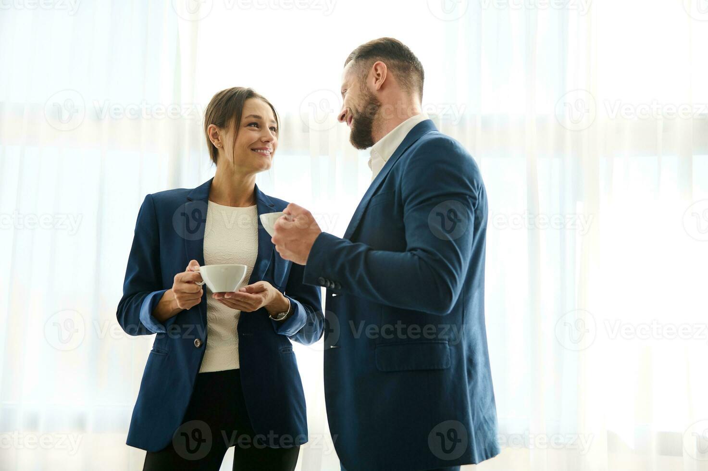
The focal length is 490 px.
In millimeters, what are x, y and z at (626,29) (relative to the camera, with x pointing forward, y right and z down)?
(2316, 1277, -968)

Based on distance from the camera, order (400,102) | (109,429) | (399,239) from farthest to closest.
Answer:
(109,429)
(400,102)
(399,239)

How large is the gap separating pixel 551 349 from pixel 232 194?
1.53 meters

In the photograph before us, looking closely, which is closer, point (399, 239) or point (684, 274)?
point (399, 239)

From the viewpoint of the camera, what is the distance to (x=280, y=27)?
91.2 inches

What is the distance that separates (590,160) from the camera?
224 centimetres

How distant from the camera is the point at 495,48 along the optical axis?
7.46ft

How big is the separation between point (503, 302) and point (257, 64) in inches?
61.3

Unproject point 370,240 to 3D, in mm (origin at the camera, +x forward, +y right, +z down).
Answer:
(1096, 36, 11)

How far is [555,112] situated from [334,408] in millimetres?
1760

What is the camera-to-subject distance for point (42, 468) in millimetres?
2174

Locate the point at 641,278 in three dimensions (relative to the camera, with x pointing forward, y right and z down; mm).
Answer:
(2242, 1304, 197)

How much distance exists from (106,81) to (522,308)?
7.10 feet

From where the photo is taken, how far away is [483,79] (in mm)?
2268

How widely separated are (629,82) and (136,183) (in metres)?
2.32

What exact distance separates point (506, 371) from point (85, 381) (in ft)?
6.11

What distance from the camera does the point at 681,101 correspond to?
89.5 inches

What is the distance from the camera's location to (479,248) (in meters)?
1.13

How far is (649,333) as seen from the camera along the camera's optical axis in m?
2.19

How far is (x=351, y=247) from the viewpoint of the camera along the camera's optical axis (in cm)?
102

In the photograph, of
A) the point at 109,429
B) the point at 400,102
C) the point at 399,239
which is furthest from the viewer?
the point at 109,429
